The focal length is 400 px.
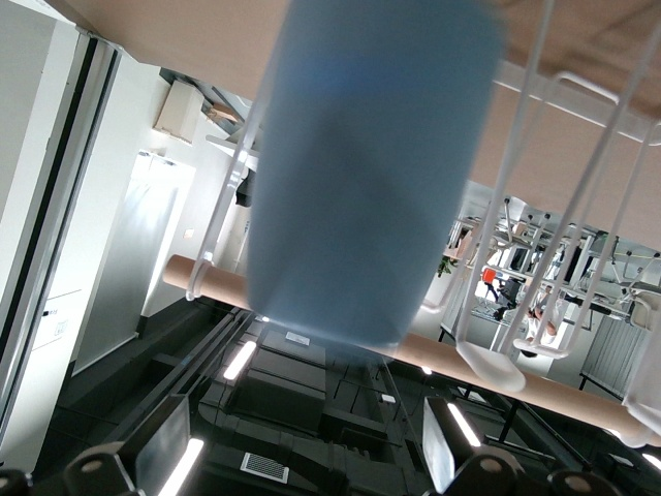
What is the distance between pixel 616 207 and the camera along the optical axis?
0.456 meters

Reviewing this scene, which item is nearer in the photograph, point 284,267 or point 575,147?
point 284,267

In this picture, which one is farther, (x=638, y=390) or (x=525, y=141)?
(x=525, y=141)

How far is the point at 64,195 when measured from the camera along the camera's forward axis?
56.9 centimetres

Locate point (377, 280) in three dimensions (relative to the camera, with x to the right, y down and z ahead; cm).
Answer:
(1.5, 1.0, 14.1)

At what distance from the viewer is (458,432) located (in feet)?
0.398

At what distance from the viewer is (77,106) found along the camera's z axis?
0.549m

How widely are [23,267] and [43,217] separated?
78mm

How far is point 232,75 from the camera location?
463mm

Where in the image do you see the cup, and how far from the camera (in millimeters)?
[367,177], 130 millimeters

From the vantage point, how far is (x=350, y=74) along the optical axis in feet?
0.405

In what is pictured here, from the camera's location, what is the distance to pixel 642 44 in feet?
0.598

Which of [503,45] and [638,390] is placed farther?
[638,390]

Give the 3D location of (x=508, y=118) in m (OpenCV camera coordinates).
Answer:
(0.138, -0.106, 0.313)

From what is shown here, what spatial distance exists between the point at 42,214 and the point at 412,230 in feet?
1.994

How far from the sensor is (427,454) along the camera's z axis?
14.5 centimetres

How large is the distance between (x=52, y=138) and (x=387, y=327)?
600mm
